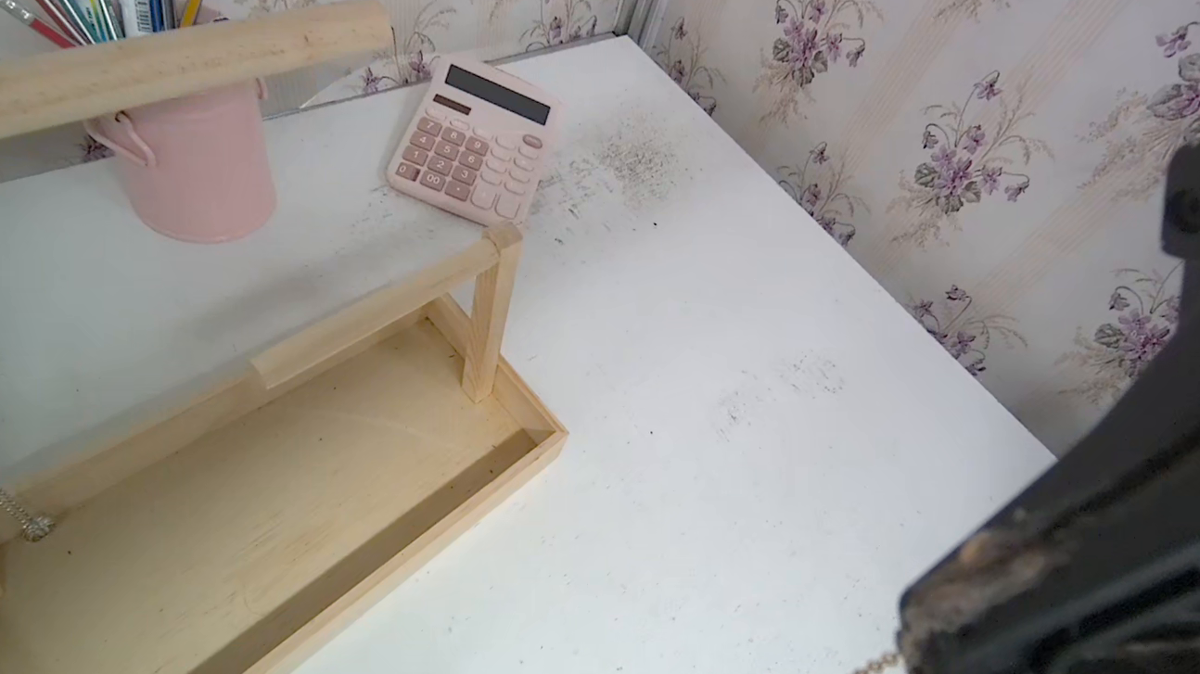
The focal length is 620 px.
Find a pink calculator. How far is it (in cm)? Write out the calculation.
Location: (474, 150)
Edge pixels: (414, 116), (544, 170)
Span in pixels = √((544 - 414)² + (170 - 116)²) = 141 px
Actual span ≈ 12.1 cm
Distance from the camera = focal length · actual span / span in pixels = 620 · 12.1 / 141 = 53.2 cm
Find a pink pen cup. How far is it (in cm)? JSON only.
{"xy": [189, 146], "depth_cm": 38.7}
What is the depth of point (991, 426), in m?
0.628
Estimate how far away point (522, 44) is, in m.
0.714
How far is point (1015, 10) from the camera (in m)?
0.558
